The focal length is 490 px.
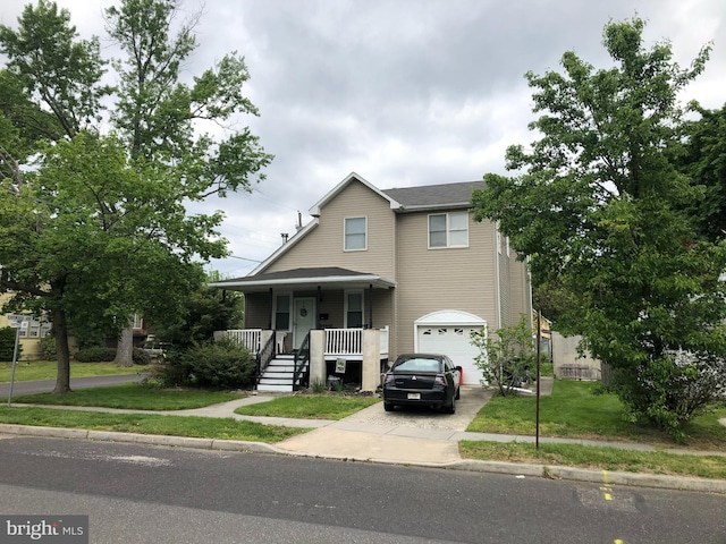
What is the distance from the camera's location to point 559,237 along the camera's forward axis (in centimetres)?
1109

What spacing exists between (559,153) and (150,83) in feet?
80.8

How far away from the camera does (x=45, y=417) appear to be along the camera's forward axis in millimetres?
10875

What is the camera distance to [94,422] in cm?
1047

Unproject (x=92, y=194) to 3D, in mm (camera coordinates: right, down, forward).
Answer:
(-7834, -2250, 14156)

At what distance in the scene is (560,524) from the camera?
515cm

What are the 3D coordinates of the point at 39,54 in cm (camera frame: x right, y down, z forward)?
(-1757, -1179, 2653)

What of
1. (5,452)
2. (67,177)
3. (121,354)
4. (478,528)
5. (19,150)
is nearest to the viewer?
(478,528)

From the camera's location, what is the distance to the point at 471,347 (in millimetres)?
18391

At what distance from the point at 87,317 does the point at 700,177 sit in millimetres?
21468

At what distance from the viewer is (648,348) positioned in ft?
31.1

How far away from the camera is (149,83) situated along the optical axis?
93.6 feet

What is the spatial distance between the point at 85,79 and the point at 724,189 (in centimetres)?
3139

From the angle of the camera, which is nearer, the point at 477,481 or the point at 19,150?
the point at 477,481

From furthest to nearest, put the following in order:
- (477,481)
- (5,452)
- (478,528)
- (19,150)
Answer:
(19,150), (5,452), (477,481), (478,528)

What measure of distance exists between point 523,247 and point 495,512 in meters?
7.22

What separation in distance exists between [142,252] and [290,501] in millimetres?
10314

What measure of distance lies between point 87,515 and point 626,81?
12901 mm

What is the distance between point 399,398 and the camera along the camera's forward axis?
11.9 metres

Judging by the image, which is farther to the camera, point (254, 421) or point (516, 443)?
point (254, 421)

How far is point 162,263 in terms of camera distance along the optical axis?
14820 millimetres

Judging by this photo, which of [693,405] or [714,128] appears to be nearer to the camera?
[693,405]

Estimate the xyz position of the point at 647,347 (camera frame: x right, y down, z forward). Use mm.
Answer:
(5526, 1467, 9508)
